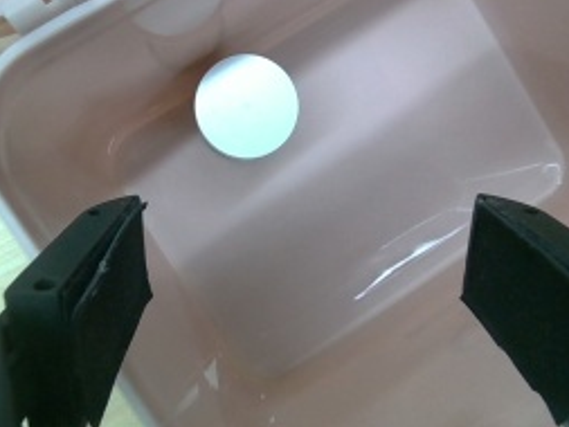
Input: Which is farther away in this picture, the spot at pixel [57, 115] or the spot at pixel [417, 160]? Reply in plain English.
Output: Checking the spot at pixel [57, 115] against the spot at pixel [417, 160], the farther from the camera turns out to be the spot at pixel [417, 160].
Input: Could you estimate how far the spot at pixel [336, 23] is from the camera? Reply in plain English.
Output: The image puts the spot at pixel [336, 23] at a depth of 24.5 centimeters.
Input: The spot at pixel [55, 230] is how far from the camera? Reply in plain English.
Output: In camera coordinates, the spot at pixel [55, 230] has a depth of 12.9 centimeters.
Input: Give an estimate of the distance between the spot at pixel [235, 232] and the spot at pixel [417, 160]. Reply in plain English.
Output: The distance of the spot at pixel [235, 232] from the spot at pixel [417, 160] is about 10.2 centimeters.
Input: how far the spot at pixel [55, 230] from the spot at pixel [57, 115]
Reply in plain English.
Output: The segment joining the spot at pixel [55, 230] and the spot at pixel [57, 115] has a length of 4.1 centimeters.
